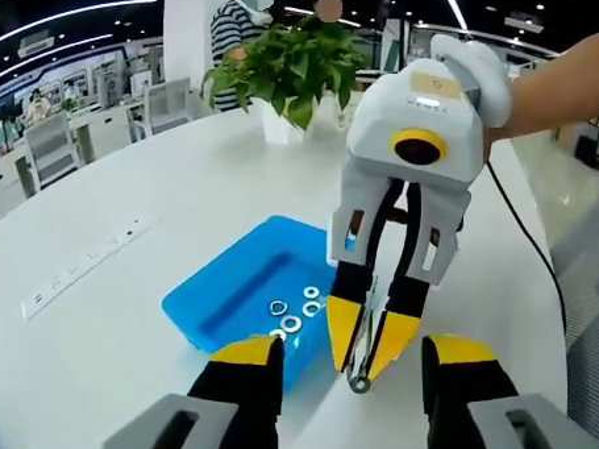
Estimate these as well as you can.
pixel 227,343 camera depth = 0.24 metres
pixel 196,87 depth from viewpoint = 2.77 metres
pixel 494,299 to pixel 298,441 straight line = 0.25 metres
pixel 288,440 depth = 0.16 metres
